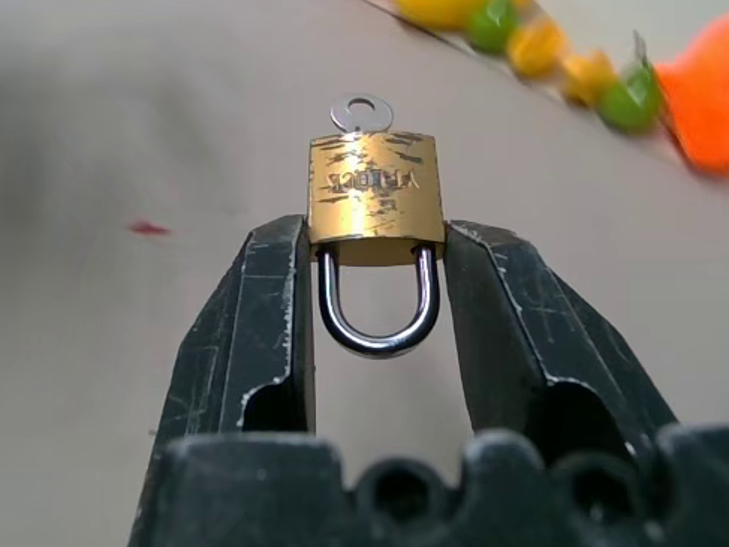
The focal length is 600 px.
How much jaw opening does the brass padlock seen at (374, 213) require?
2.3 centimeters
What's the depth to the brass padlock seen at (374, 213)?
10.1 centimeters
